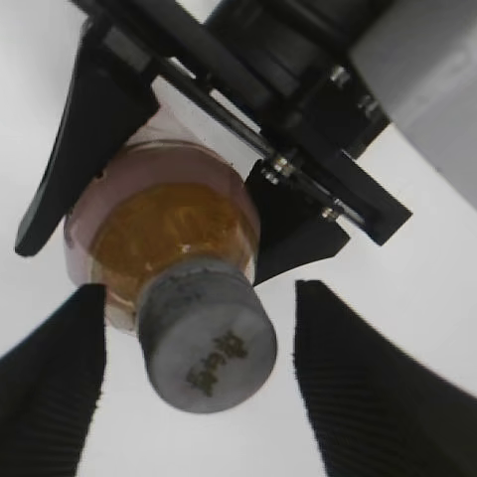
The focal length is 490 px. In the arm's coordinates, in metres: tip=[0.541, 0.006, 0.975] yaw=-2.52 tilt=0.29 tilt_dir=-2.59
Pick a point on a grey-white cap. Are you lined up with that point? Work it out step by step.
Grey-white cap: at (207, 334)
Where the gripper would land: (204, 322)
Offset right in the picture: about -0.005 m
Offset up in the picture: about 0.011 m, after correcting for the viewing angle (in raw pixels, the point is below the landing spot)
Picture right, in the arm's axes = (cos(yaw), sin(yaw)) = (cos(-2.52), sin(-2.52)) = (-0.813, -0.582)
Picture up, in the arm's axes = (-sin(yaw), cos(yaw)) = (0.582, -0.813)
Move = offset right * picture right + offset up * picture up = -0.005 * (-0.813, -0.582) + 0.011 * (0.582, -0.813) = (0.010, -0.006) m
New position = tip + move = (0.541, 0.006) + (0.010, -0.006) = (0.551, 0.000) m
Length of the move = sqrt(0.010^2 + (-0.006)^2) = 0.012 m
Lined up (within 0.02 m)? 0.012 < 0.02, so yes
